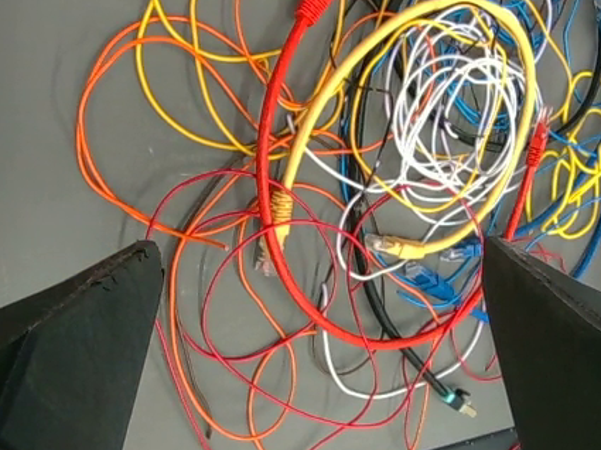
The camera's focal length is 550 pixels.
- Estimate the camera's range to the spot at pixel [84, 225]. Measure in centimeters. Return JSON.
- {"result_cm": 24.3}
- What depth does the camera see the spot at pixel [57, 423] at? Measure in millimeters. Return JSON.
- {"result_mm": 96}
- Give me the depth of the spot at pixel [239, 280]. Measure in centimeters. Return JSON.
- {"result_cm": 29.2}
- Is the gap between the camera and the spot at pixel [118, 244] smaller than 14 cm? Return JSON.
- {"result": false}
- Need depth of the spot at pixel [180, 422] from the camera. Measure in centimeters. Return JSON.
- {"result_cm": 28.9}
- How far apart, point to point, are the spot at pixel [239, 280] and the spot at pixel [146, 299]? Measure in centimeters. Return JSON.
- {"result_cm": 15.4}
